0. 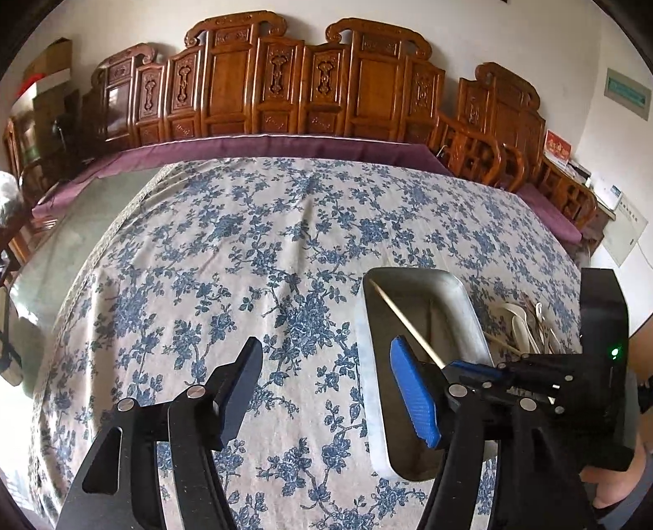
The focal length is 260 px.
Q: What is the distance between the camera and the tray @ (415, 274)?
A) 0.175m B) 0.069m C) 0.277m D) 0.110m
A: C) 0.277m
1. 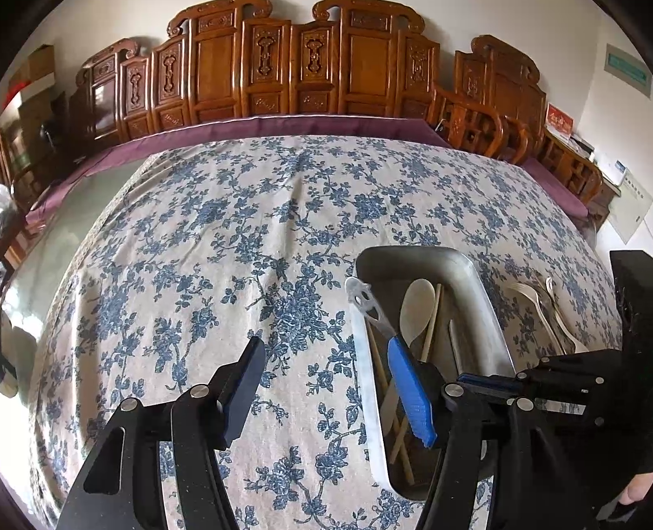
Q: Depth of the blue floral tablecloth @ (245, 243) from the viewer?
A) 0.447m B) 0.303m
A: B) 0.303m
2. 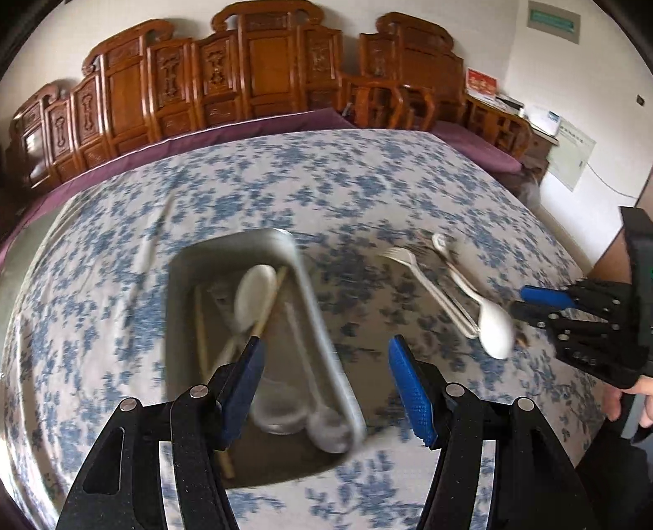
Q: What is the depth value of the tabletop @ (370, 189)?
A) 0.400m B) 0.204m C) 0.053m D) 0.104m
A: A) 0.400m
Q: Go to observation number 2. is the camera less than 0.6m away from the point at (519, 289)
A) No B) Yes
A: B) Yes
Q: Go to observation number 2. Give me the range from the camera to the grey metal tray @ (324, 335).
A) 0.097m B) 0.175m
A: B) 0.175m
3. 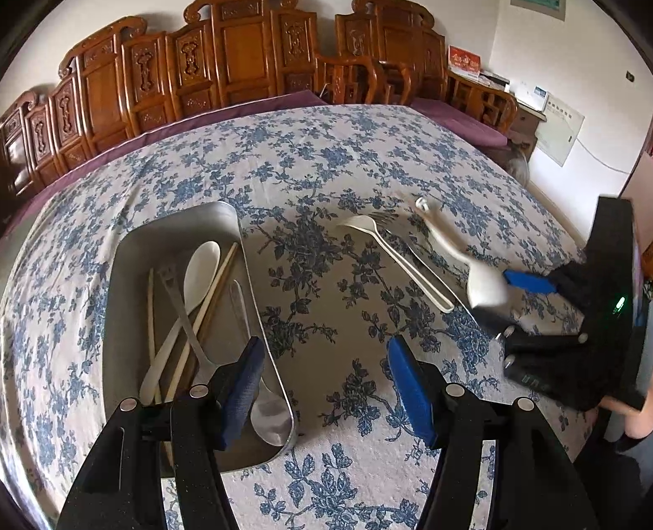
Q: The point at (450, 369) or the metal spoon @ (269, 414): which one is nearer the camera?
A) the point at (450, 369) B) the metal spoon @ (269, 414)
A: B) the metal spoon @ (269, 414)
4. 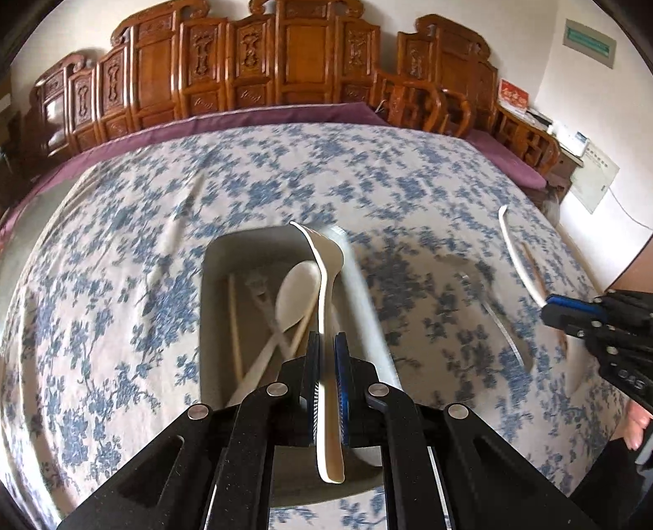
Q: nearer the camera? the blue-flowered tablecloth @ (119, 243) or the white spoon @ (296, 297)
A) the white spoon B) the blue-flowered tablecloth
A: A) the white spoon
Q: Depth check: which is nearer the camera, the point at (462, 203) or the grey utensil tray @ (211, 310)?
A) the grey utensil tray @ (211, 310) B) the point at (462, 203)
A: A) the grey utensil tray @ (211, 310)
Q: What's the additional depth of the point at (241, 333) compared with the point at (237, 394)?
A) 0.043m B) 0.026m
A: A) 0.043m
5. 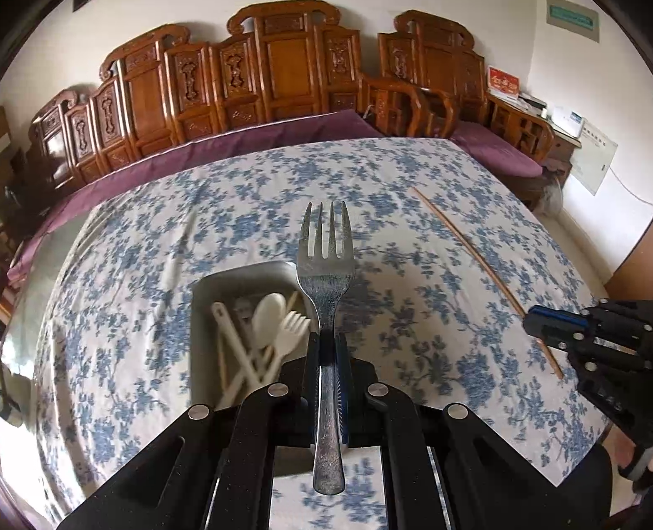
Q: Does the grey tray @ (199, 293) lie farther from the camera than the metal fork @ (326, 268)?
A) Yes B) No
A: A) Yes
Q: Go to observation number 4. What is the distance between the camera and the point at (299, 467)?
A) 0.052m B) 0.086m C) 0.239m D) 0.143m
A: D) 0.143m
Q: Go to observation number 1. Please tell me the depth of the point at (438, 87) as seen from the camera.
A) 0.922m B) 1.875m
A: A) 0.922m
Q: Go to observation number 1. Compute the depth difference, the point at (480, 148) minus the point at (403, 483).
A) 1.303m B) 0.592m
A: B) 0.592m
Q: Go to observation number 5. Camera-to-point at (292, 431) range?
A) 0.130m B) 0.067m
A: B) 0.067m
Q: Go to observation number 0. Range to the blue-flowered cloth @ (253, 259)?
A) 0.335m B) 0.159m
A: A) 0.335m
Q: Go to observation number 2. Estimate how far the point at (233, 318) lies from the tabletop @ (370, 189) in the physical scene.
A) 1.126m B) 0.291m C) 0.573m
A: B) 0.291m
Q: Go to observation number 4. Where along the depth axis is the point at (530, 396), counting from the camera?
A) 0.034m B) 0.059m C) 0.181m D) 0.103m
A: C) 0.181m
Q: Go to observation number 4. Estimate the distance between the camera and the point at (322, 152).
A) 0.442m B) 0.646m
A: A) 0.442m
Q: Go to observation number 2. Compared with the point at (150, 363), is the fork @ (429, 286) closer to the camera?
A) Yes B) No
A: B) No
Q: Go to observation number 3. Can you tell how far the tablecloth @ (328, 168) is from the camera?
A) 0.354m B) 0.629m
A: A) 0.354m
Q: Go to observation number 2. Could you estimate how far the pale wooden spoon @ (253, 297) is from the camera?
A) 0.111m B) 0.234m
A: B) 0.234m
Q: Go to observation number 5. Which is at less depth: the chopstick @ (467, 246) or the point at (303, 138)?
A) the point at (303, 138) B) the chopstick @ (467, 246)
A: B) the chopstick @ (467, 246)
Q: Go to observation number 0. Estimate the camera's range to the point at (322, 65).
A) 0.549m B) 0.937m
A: B) 0.937m
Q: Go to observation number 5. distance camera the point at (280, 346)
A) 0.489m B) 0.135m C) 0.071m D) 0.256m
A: D) 0.256m
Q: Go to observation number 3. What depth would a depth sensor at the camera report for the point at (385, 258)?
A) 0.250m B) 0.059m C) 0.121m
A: A) 0.250m
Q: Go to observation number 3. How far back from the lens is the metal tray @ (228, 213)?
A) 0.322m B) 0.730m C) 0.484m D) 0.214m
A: D) 0.214m
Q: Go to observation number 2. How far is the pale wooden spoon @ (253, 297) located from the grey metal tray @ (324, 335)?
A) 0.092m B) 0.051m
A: A) 0.092m
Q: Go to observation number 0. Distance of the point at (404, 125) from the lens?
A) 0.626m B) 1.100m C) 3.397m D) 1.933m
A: B) 1.100m
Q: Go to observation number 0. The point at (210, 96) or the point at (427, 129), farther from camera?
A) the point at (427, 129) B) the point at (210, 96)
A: A) the point at (427, 129)
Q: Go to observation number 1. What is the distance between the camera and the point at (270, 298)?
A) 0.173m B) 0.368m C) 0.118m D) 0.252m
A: D) 0.252m
